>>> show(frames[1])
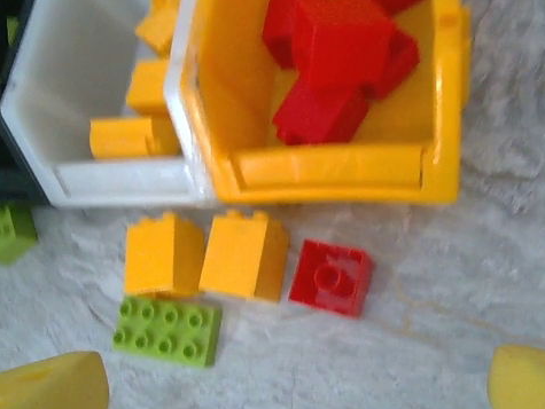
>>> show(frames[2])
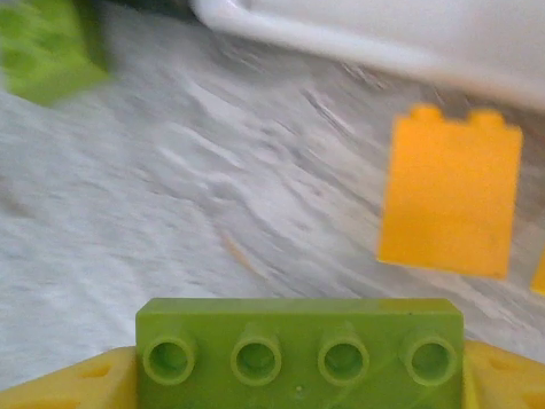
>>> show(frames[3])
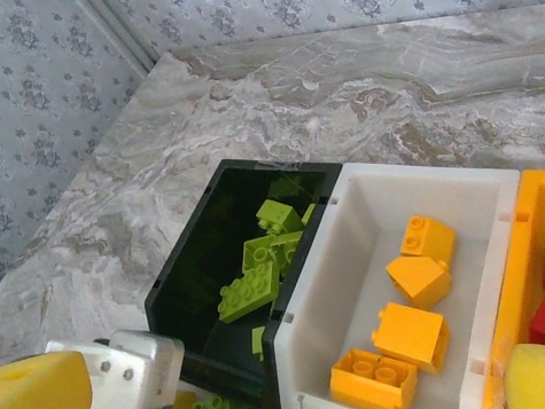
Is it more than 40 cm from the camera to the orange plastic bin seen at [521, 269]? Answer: no
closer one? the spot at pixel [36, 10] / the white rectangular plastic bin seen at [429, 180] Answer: the white rectangular plastic bin seen at [429, 180]
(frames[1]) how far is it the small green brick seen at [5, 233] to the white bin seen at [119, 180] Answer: roughly 11.2 cm
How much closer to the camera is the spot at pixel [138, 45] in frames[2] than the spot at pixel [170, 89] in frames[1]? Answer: 4.0 cm
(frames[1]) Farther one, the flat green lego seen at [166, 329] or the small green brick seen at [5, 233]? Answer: the small green brick
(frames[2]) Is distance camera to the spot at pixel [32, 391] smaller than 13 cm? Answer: yes
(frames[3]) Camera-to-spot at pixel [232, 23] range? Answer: roughly 65.8 cm
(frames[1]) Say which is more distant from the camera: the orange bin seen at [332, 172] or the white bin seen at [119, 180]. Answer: the white bin
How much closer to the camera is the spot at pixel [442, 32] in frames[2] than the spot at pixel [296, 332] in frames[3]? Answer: 16.8 cm
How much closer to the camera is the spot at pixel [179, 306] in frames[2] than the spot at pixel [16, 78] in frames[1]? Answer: 17.4 cm
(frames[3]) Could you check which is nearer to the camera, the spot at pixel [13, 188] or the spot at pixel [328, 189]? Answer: the spot at pixel [328, 189]
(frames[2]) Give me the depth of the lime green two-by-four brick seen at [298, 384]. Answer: roughly 8.2 cm
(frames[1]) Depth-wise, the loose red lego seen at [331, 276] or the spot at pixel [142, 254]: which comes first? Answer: the loose red lego seen at [331, 276]
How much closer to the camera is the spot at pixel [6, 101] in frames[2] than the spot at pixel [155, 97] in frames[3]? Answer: 51.5 cm
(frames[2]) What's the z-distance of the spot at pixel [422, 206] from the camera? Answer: roughly 11.3 cm
